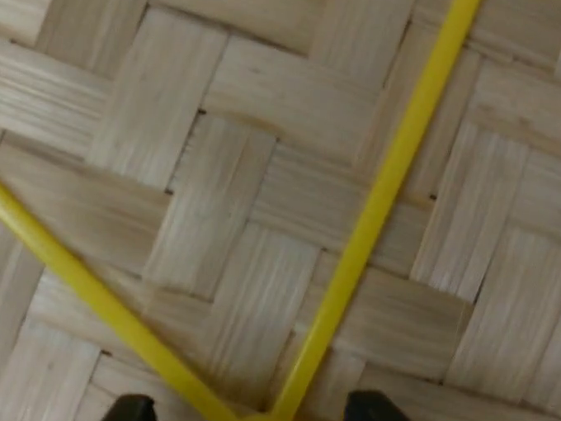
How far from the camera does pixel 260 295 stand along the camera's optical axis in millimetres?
132

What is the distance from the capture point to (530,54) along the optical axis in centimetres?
13.0

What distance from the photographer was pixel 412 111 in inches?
5.07

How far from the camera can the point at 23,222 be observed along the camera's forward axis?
0.12 meters

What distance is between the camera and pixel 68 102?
0.12 meters

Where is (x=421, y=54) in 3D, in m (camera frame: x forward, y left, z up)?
(0.128, -0.023, 0.026)

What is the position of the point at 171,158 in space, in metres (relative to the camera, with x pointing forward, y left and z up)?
(0.126, 0.019, 0.009)

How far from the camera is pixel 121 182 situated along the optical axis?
12.6cm

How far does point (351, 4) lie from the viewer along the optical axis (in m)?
0.13

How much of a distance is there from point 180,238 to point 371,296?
0.115 ft

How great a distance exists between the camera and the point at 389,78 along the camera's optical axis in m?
0.13

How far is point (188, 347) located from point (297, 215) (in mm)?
31

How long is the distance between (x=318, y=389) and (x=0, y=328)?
58mm

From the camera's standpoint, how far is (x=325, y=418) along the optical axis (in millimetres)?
136

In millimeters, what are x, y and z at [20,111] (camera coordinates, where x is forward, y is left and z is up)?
(123, 43, 17)

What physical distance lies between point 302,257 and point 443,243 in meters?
0.02

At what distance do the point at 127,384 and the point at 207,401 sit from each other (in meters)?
0.01
